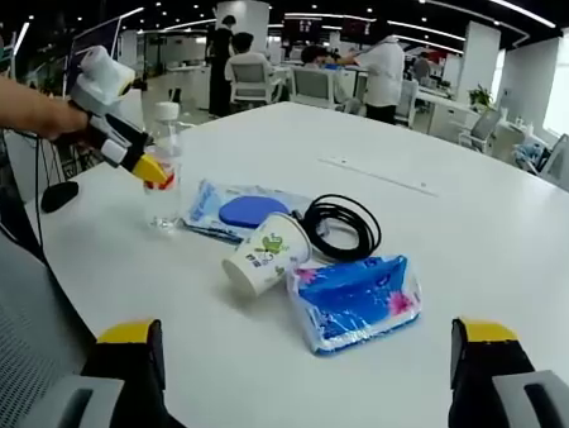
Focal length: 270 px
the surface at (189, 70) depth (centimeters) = 451.6
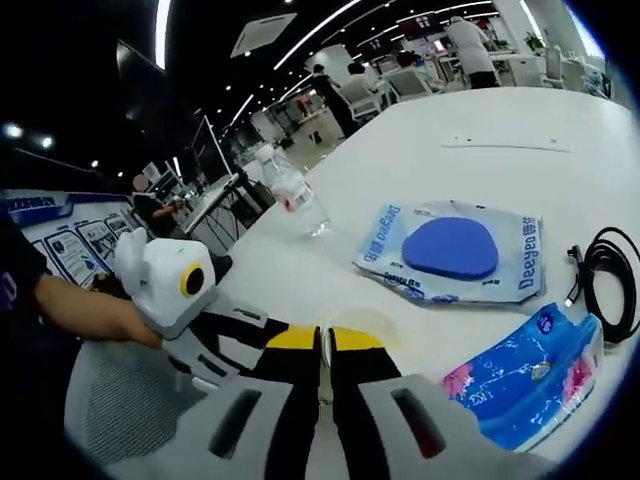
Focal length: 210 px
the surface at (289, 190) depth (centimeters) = 32.6
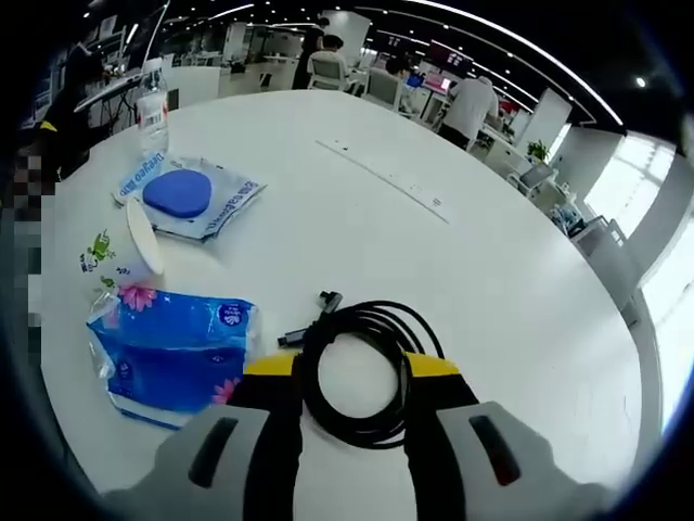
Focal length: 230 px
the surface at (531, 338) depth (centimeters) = 22.7
